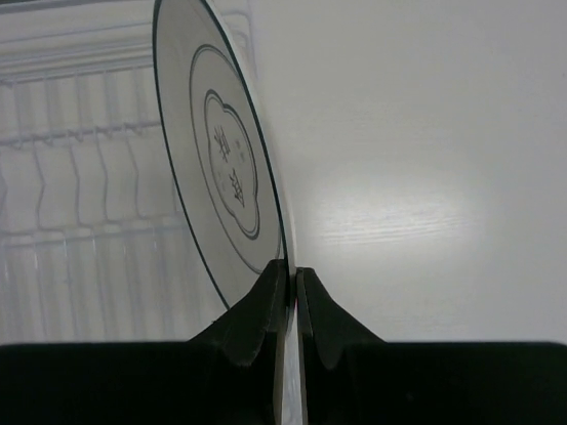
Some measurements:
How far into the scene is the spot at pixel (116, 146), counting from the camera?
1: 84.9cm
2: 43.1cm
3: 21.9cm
2
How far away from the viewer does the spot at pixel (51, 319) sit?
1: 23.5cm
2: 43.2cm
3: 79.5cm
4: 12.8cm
2
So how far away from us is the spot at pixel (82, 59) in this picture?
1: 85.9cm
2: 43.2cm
2
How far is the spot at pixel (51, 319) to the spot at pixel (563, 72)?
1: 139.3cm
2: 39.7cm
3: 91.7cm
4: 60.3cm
4
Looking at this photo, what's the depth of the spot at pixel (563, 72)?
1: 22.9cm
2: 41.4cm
2
